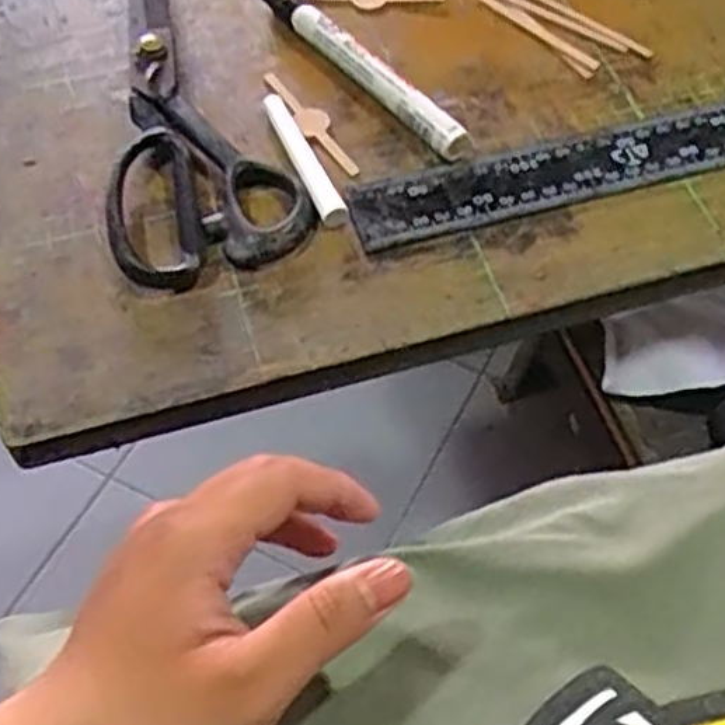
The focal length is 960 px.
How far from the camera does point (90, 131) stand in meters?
0.46

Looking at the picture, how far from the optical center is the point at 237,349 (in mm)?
386

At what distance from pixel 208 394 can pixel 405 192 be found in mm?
131

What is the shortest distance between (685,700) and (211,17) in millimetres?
404

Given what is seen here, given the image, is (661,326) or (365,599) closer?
(365,599)

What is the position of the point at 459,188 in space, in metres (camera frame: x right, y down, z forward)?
(0.044, -0.079, 0.433)

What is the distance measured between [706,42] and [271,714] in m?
0.40

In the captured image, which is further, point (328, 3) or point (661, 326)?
point (661, 326)

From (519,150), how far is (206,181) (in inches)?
5.67

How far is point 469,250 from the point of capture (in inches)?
16.27

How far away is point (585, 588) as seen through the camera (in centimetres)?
31.4

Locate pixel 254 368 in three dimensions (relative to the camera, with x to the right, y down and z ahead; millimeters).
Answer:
(-42, 2, 380)

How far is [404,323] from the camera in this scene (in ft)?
1.28

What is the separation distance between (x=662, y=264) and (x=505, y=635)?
0.591ft

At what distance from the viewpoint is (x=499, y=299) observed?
0.40 m

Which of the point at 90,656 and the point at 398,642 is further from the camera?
the point at 398,642

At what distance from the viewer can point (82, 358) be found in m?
0.38

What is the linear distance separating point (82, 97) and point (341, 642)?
0.32m

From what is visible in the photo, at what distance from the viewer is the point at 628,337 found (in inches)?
49.30

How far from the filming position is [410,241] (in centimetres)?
41.6

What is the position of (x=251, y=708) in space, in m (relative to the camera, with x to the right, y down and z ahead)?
(-0.029, 0.090, 0.251)

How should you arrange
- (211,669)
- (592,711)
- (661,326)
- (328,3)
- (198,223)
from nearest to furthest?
(211,669)
(592,711)
(198,223)
(328,3)
(661,326)

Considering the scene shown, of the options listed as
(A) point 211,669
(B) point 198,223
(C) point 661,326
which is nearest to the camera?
(A) point 211,669
